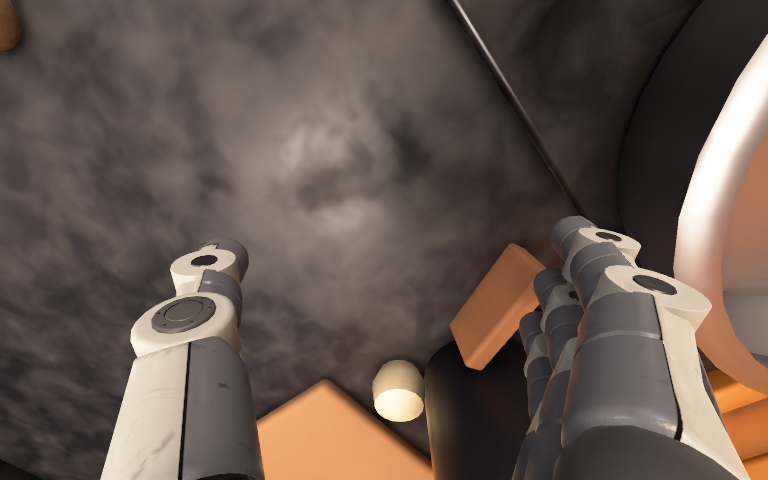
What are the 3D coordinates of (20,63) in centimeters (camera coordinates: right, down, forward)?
(-25.7, -12.5, 19.8)

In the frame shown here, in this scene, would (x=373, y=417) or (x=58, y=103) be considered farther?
(x=373, y=417)

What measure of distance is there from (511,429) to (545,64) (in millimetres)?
239

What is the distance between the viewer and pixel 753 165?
0.574ft

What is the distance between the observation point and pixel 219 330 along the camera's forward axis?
9.0 cm

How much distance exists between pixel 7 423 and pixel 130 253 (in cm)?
37.8

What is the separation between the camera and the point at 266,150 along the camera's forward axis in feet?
0.705

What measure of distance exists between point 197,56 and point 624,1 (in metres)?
0.264

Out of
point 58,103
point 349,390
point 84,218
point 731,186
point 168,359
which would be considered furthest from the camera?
point 349,390

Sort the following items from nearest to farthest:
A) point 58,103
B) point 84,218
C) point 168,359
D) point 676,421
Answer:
1. point 676,421
2. point 168,359
3. point 58,103
4. point 84,218

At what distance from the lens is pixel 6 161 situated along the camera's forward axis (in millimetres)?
228

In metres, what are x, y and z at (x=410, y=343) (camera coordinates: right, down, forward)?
(0.027, 0.106, 0.287)

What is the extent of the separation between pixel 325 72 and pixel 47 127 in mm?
222

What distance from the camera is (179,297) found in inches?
3.98

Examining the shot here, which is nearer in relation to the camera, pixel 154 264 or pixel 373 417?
pixel 154 264

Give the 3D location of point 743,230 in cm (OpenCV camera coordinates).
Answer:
(24.7, -0.7, 19.3)

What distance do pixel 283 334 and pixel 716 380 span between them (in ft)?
1.424

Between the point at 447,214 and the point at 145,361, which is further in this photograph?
the point at 447,214

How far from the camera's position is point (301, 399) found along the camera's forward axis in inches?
12.12

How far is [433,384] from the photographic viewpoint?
263 millimetres

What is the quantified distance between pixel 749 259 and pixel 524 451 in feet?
0.798

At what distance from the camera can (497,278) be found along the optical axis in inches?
9.11

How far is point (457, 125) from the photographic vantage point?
0.202 m
